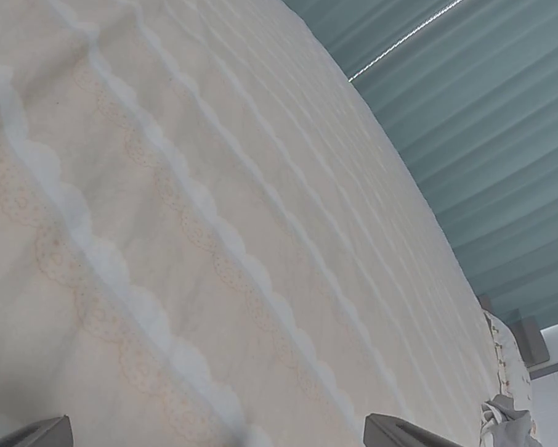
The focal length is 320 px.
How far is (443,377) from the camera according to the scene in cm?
42.4

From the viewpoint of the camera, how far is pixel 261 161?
0.268m

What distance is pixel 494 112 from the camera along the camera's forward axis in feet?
4.364

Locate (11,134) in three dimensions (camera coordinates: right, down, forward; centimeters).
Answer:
(-11.4, -4.4, 10.8)

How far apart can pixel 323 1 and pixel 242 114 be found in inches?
58.90

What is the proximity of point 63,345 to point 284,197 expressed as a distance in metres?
0.205

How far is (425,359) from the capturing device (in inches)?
15.17

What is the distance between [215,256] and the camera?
0.569 ft

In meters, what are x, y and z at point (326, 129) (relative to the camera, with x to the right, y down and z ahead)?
(0.073, -0.142, 0.486)

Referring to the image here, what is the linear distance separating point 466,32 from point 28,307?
1.727 meters

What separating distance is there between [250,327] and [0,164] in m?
0.145

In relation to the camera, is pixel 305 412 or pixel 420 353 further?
pixel 420 353

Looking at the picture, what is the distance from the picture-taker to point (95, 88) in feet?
0.525

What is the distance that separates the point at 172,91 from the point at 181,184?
0.283 ft

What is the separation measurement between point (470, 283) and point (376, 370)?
1.712m

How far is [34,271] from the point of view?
0.094 m

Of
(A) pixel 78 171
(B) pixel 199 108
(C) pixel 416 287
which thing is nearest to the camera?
(A) pixel 78 171

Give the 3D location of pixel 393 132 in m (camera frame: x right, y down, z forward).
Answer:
(0.557, -0.443, 1.536)

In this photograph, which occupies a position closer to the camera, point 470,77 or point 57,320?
point 57,320

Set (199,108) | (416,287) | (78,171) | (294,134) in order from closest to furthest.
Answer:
(78,171), (199,108), (294,134), (416,287)

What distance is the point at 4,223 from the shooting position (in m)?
0.091

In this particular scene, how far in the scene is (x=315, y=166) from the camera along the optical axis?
0.360 m

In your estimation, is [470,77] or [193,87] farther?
[470,77]
